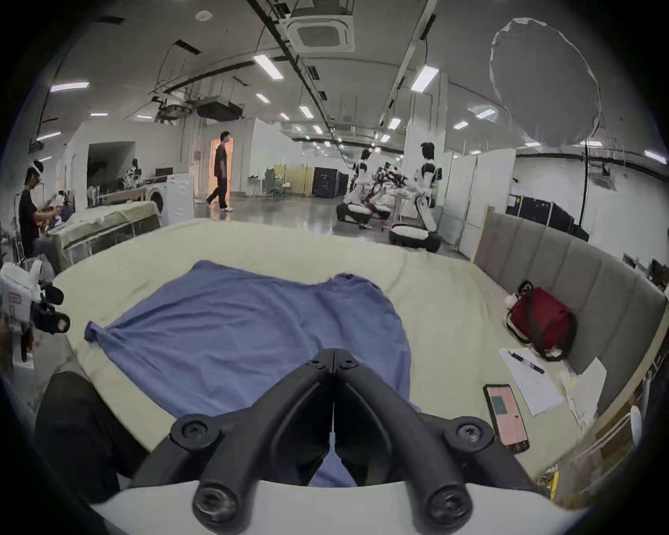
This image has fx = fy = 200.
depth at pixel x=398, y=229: 8 feet
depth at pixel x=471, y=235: 9 feet
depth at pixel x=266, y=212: 14 feet
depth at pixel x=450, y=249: 10 feet
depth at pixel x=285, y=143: 22 feet
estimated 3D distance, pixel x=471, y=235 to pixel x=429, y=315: 10 feet
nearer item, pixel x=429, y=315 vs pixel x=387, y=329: pixel x=387, y=329
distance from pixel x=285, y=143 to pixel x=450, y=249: 24 feet
